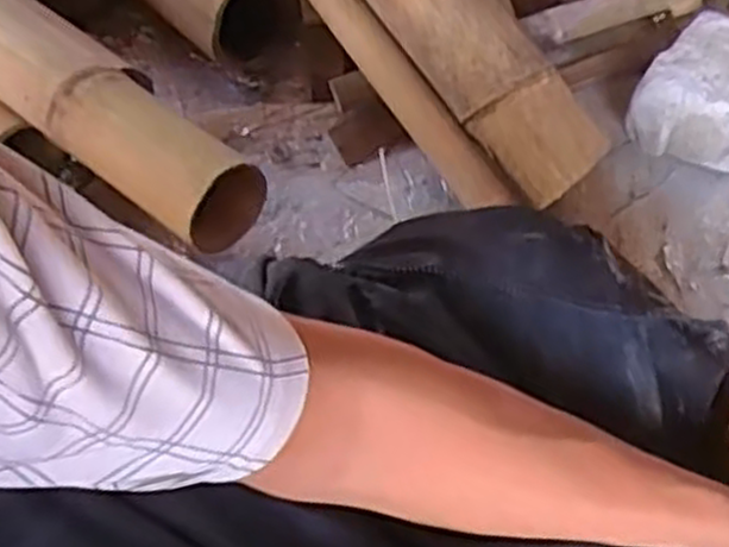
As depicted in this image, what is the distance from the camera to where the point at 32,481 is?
0.347 metres

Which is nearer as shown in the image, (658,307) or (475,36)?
(658,307)

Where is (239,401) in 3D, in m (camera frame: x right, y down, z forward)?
(-0.045, 0.046, 0.352)

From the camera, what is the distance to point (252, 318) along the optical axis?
368 mm

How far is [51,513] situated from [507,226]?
0.276 metres

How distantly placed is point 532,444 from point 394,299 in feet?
0.376

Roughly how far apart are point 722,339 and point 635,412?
0.139m

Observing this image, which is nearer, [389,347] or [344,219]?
[389,347]

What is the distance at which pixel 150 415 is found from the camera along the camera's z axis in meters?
0.327

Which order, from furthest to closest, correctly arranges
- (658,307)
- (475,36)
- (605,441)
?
1. (475,36)
2. (658,307)
3. (605,441)

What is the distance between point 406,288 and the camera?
20.11 inches

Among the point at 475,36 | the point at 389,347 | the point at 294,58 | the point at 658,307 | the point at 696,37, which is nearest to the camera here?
the point at 389,347

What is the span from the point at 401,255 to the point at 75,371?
0.253m

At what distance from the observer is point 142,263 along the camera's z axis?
0.329 metres

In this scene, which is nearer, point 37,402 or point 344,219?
point 37,402

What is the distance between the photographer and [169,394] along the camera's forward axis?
329 mm

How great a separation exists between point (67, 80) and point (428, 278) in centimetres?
32.3

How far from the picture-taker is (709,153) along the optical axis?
749mm

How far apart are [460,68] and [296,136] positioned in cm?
17.3

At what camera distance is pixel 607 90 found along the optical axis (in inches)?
32.34

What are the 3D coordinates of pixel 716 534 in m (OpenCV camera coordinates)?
(0.195, 0.144, 0.499)

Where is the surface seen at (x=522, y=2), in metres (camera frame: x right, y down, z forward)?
(0.150, -0.257, 0.829)

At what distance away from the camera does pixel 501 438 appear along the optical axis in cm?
43.4
